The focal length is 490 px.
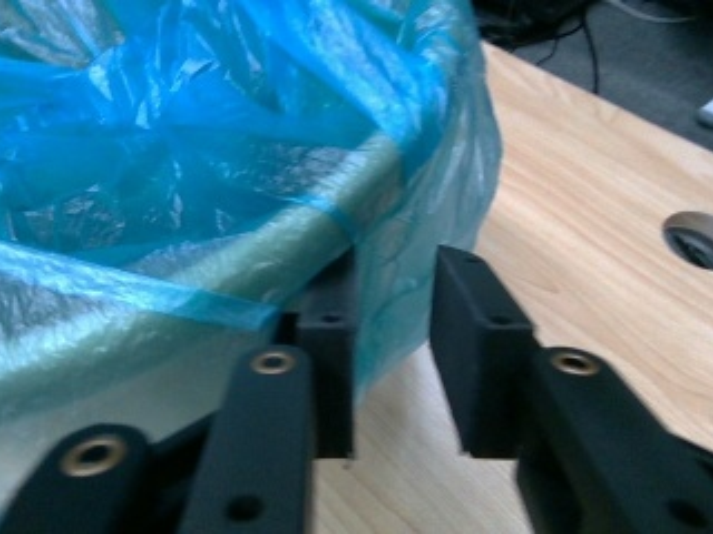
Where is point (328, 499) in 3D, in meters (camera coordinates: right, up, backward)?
(-0.014, -0.113, -0.234)

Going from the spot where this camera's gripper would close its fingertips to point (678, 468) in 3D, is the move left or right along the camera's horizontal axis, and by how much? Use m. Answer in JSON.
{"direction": "right", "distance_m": 0.027}

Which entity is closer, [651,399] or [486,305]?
[486,305]

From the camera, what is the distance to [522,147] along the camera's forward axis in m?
0.375

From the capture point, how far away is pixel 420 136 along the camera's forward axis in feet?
0.355

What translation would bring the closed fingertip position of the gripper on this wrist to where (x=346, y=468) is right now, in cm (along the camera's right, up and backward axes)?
(-1.2, -9.5, -13.0)

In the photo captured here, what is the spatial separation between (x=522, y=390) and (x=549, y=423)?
0.012 metres

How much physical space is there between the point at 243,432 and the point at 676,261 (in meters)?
0.335

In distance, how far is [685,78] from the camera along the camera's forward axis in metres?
1.398

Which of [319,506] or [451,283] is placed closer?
[451,283]

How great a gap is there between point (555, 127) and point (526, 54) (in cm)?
127.9

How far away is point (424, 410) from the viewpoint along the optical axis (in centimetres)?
25.8

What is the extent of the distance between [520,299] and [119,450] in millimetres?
272

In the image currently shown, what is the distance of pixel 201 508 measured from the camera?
0.046m

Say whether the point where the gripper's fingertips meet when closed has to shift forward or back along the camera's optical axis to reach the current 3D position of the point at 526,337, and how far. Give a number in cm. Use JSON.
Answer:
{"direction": "back", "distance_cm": 3.9}

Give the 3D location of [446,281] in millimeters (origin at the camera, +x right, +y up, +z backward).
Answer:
(18, -3, -95)

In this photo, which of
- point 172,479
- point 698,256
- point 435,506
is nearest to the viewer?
point 172,479

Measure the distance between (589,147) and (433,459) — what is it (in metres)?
0.268

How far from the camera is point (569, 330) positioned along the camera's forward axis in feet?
0.932

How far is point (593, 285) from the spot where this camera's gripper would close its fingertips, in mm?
235

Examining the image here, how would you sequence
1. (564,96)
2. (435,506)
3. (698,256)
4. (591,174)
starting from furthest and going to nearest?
(564,96), (591,174), (698,256), (435,506)

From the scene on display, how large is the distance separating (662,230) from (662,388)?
0.119m

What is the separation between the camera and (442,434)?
251 mm

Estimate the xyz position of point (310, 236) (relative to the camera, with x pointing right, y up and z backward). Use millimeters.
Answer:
(-9, 6, -90)

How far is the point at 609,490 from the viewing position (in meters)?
0.048

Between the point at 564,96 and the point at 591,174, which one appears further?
the point at 564,96

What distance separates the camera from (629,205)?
33.8 cm
